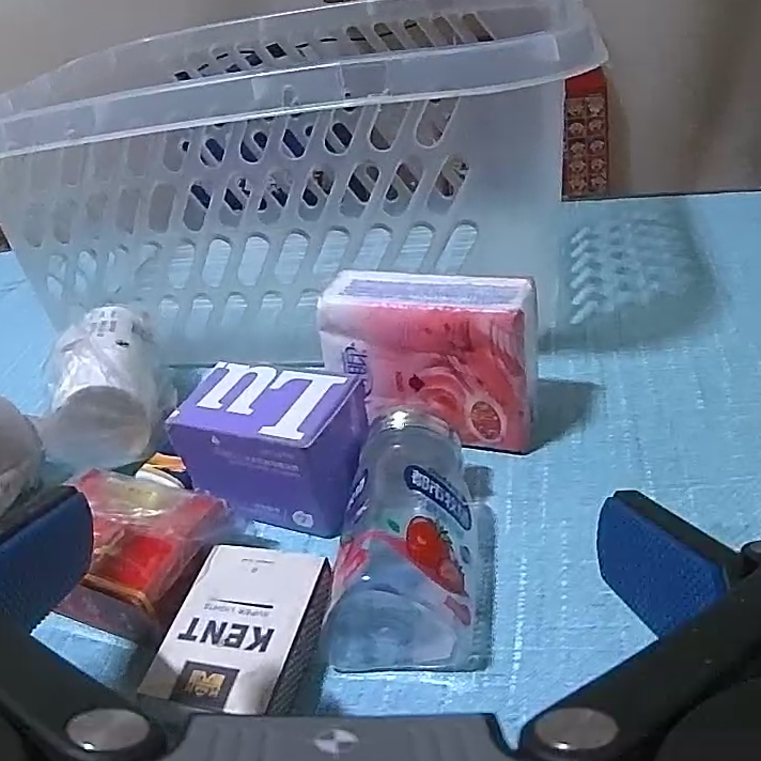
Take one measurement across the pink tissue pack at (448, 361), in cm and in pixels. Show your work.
Physical span ≈ 7.1 cm
Endpoints: (323, 357), (536, 365)
Apparent span = √((536 − 323)² + (365 − 357)²) = 213 px
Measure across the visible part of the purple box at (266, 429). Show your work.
Physical span ≈ 4.7 cm
Endpoints: (246, 515), (281, 369)
Apparent span = √((281 − 246)² + (515 − 369)²) = 150 px
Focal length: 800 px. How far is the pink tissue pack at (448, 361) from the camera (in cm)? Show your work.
Distance from the camera = focal length × physical span / apparent span = 800 × 7.1 / 213 = 26.7 cm
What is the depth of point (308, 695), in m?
0.181
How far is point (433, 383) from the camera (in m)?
0.251
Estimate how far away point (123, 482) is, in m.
0.236
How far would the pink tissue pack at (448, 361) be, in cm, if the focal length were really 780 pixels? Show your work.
Distance from the camera = focal length × physical span / apparent span = 780 × 7.1 / 213 = 26.0 cm
